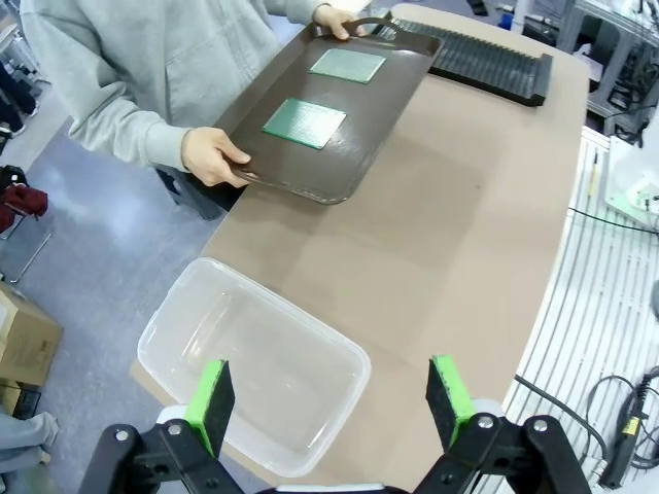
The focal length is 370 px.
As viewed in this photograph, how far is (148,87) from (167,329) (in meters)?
0.42

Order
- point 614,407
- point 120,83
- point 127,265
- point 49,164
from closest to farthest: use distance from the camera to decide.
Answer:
point 120,83
point 614,407
point 127,265
point 49,164

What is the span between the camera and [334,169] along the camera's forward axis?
508 millimetres

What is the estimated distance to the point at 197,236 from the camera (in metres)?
1.74

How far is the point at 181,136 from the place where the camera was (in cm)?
50.7

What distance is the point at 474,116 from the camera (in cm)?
72.0

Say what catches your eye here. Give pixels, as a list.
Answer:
- large clear plastic rectangular tub (257, 361)

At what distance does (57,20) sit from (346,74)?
502 mm

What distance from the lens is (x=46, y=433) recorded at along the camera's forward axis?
134.7cm

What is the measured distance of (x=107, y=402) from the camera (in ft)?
4.72

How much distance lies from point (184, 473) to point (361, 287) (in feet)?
1.77

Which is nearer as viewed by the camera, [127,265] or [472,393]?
[472,393]

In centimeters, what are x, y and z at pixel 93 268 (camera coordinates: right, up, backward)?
(-131.8, -9.9, -176.3)

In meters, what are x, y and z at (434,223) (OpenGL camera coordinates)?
(0.181, 0.047, -0.637)

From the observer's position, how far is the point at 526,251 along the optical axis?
23.27 inches

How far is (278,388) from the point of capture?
0.56m

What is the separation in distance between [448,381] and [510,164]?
2.178 feet

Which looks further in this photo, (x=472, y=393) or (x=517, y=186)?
(x=517, y=186)
